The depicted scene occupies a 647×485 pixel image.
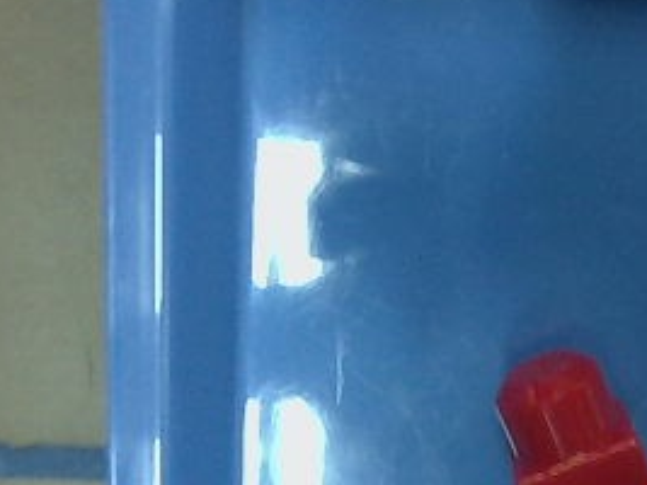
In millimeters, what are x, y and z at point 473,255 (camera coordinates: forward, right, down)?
(288, 39, 3)

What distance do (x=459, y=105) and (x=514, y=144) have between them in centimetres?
1.7

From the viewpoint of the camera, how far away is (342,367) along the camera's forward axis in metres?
0.296

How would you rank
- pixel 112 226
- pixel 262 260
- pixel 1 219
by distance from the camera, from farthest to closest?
pixel 1 219, pixel 262 260, pixel 112 226

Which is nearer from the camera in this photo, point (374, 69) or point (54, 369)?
point (374, 69)

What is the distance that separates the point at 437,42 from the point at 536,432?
0.100m

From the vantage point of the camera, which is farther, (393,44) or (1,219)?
(1,219)

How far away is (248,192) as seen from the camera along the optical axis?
0.289 meters

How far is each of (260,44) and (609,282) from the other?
107mm

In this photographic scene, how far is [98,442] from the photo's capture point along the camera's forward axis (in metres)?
0.318

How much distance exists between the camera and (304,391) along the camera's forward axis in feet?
0.980

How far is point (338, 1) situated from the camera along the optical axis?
0.283 metres

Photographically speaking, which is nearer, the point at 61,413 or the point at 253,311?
the point at 253,311

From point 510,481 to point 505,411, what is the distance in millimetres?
26

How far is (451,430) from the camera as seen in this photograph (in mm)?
297

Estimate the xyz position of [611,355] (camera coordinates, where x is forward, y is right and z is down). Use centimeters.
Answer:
(29.0, 7.6, 3.0)

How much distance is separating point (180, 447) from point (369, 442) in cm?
5.0

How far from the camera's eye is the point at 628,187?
0.282m

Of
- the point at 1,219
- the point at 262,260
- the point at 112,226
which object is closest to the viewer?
the point at 112,226

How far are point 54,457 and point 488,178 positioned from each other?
5.64 inches

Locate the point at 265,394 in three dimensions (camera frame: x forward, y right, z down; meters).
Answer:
(0.300, -0.015, 0.040)

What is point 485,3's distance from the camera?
278 millimetres

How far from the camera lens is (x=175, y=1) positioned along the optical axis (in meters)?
0.265
